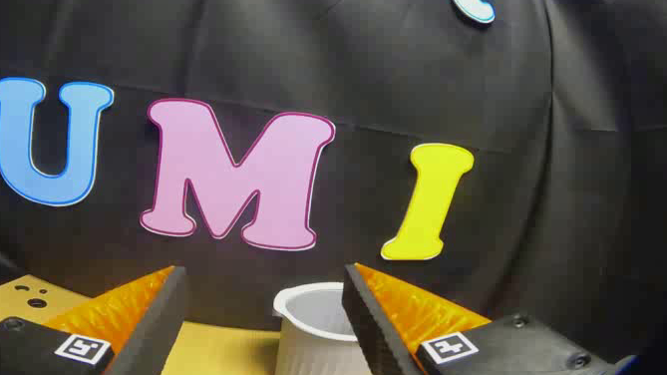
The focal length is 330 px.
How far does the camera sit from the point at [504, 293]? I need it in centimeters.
Maybe 80.1 centimeters.
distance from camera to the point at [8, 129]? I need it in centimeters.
Approximately 42.6 centimeters.
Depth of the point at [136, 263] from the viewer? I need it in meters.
I'd estimate 0.593 meters.
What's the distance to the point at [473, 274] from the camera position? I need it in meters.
I'd say 0.786 meters.
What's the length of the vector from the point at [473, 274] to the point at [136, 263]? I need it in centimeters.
I get 83.0 centimeters.
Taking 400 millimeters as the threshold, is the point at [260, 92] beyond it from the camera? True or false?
true
